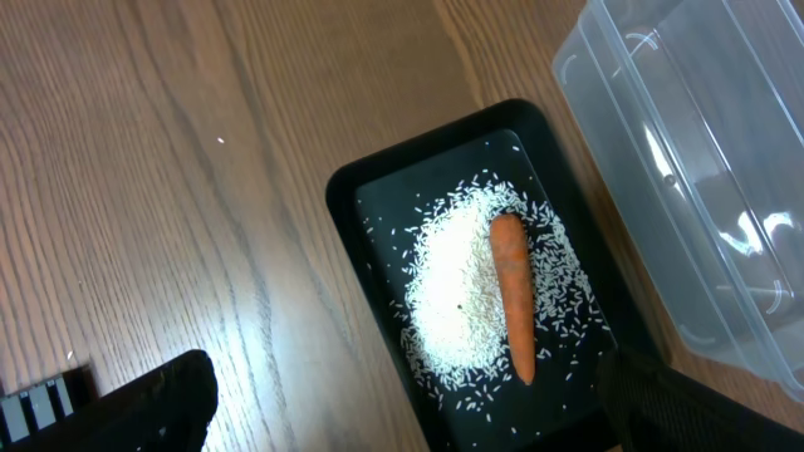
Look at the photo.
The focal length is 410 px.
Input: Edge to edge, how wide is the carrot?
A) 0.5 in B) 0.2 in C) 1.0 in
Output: C
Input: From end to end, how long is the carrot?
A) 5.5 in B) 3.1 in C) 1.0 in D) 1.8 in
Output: A
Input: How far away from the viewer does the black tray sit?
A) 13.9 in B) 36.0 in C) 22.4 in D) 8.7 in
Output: A
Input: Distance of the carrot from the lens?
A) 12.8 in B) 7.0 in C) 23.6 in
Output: A
